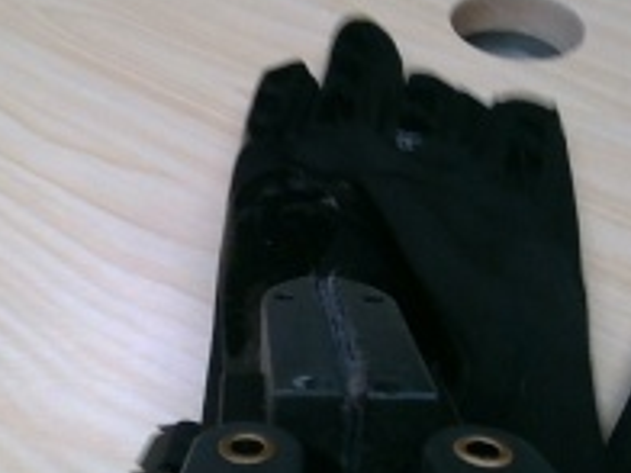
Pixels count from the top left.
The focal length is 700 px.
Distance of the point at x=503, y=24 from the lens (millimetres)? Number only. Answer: 294
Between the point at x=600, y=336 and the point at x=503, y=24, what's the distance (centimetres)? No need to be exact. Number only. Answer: 16
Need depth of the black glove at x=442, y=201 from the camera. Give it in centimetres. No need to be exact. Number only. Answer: 20
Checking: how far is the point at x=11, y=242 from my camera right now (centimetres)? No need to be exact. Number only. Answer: 20
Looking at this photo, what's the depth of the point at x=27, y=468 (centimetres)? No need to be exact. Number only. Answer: 15
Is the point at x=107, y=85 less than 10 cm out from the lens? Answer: No.
